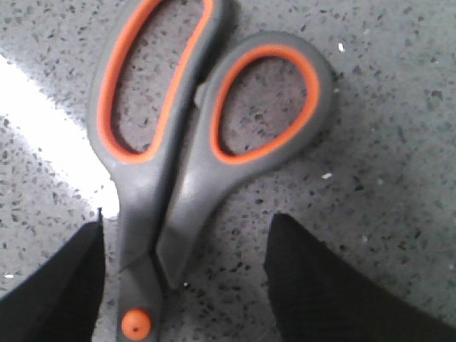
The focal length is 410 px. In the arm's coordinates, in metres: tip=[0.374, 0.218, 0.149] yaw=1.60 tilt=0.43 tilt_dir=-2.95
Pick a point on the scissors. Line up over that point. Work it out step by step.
Scissors: at (166, 206)
Spot straight below the gripper: (194, 235)
Gap right in the picture ≈ -0.010 m
Gap up in the picture ≈ 0.009 m
Picture right, in the arm's axes = (cos(yaw), sin(yaw)) = (cos(1.60), sin(1.60)) = (-0.029, 1.000)
Picture up, in the arm's axes = (-sin(yaw), cos(yaw)) = (-1.000, -0.029)
Move = gap right × picture right + gap up × picture up = -0.010 × (-0.029, 1.000) + 0.009 × (-1.000, -0.029) = (-0.009, -0.010) m
Goal = tip + move = (0.374, 0.218) + (-0.009, -0.010) = (0.365, 0.208) m
Distance to move = √((-0.009)² + (-0.010)²) = 0.013 m
Lined up before moving (within 0.02 m)? 0.013 < 0.02, so yes
